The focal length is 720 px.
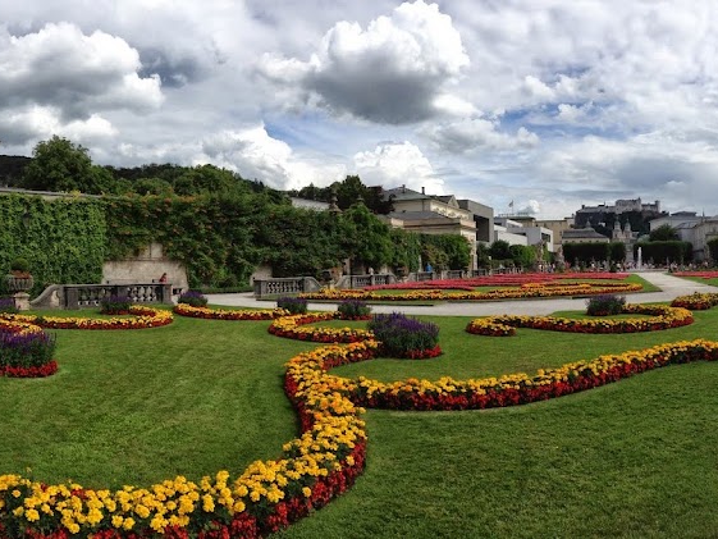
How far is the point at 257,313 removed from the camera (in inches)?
814

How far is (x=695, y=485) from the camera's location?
21.3ft

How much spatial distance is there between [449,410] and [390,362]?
10.9ft

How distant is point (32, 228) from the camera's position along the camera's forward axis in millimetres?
36468

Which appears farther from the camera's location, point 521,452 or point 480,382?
point 480,382

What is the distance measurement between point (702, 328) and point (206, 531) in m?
13.7

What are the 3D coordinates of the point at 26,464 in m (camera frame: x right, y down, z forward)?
(-3.36, 1.99, 7.77)

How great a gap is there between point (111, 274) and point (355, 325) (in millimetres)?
25124

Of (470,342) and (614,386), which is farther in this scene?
(470,342)

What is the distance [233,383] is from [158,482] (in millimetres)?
3975

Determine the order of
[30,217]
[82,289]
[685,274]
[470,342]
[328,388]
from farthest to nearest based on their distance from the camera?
[685,274] > [30,217] > [82,289] > [470,342] > [328,388]

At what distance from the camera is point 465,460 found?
742cm

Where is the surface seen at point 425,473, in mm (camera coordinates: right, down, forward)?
(676, 2042, 7188)

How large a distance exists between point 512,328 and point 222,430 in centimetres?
869

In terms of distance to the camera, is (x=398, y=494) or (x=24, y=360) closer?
(x=398, y=494)

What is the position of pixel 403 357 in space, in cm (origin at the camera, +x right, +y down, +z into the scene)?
(82, 159, 1292)

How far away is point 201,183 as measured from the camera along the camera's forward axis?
73.6 m

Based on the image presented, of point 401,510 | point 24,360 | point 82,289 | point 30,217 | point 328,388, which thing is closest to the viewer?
point 401,510

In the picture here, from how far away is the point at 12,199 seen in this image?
3598cm

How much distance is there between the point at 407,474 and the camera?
7.20 metres

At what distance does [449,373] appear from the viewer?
11.4 meters

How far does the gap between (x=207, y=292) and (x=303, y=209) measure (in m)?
11.3

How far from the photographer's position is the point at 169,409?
978 cm
